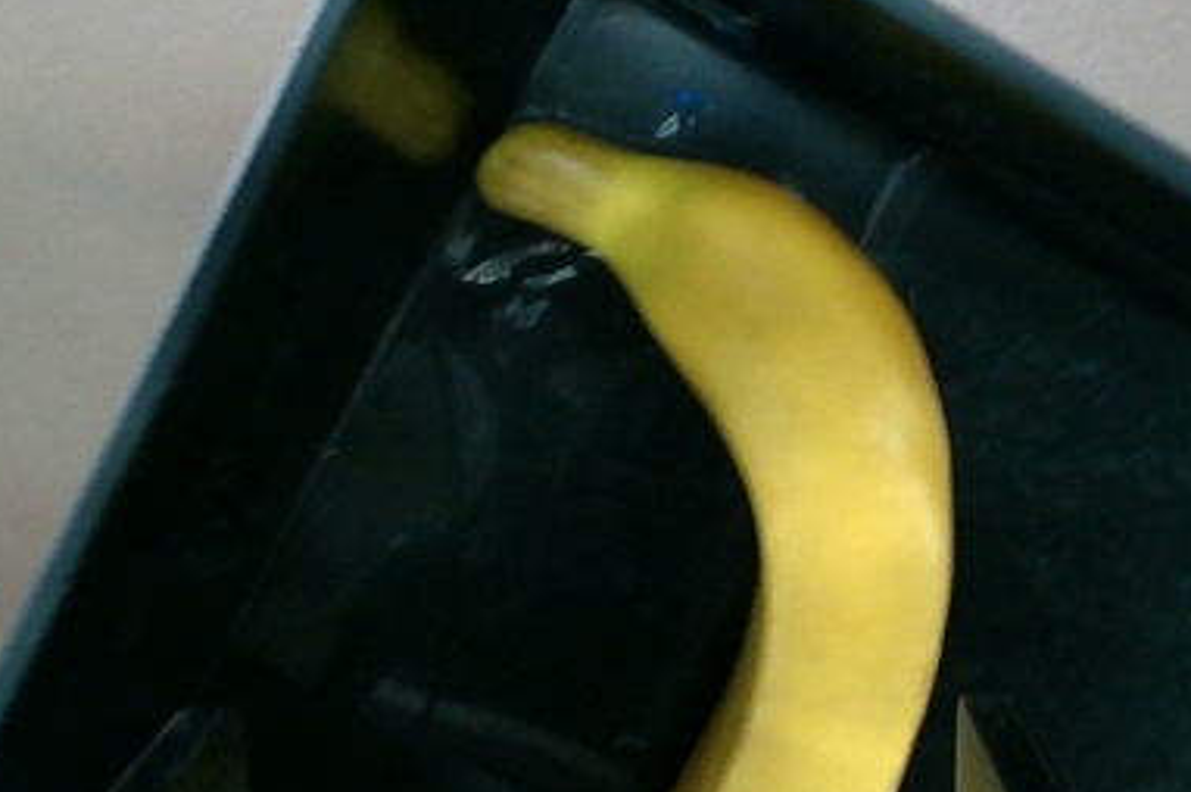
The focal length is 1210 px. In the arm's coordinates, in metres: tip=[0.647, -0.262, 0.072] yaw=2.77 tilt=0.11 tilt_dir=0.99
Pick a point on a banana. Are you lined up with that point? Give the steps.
Banana: pixel (796, 540)
Going straight down, the gripper lands at: (644, 502)
Gap right in the picture: about 0.028 m
Gap up in the picture: about 0.007 m (measured parallel to the ground, though from here the point appears below the landing spot)
Picture right, in the arm's axes = (cos(yaw), sin(yaw)) = (cos(2.77), sin(2.77)) = (-0.932, 0.363)
Picture up, in the arm's axes = (-sin(yaw), cos(yaw)) = (-0.363, -0.932)
Move = gap right * picture right + gap up * picture up = 0.028 * (-0.932, 0.363) + 0.007 * (-0.363, -0.932) = (-0.029, 0.004) m
New position = tip + move = (0.647, -0.262) + (-0.029, 0.004) = (0.618, -0.258) m
Distance to move = sqrt((-0.029)^2 + 0.004^2) = 0.029 m
Lined up (within 0.02 m)? 0.029 >= 0.02, so no
